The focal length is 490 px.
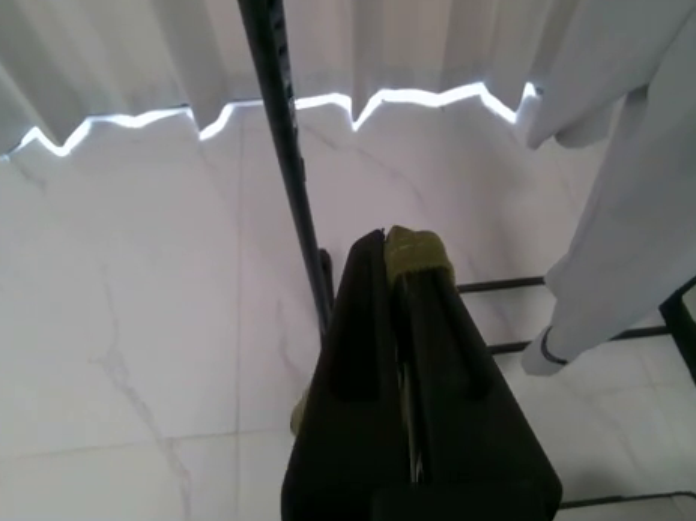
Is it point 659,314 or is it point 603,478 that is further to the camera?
point 659,314

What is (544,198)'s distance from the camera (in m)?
1.197

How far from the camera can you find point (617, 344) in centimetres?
100.4

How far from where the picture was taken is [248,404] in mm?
962

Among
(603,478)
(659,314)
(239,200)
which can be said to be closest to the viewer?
(603,478)

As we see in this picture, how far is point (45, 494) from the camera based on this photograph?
2.920 feet

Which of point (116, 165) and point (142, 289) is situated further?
point (116, 165)

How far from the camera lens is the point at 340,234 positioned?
1156 millimetres

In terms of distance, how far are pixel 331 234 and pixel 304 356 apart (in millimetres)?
303

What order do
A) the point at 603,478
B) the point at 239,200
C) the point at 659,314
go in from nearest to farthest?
the point at 603,478, the point at 659,314, the point at 239,200

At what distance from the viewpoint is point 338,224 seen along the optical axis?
1.172 meters

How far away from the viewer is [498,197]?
3.945 ft

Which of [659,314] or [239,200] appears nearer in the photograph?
[659,314]

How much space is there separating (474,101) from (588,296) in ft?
2.952

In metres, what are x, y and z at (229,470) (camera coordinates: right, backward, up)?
(-0.222, -0.903, -0.393)

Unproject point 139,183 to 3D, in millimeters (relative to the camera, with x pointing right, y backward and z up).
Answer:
(-539, -1250, 197)

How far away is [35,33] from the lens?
1138 mm

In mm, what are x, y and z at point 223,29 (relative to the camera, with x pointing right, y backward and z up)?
(-308, -1193, 569)

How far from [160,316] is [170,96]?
0.638 meters

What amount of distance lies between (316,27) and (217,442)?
3.213 feet

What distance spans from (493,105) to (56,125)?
46.76 inches

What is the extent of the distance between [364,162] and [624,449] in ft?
2.793

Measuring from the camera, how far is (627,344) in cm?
100.6
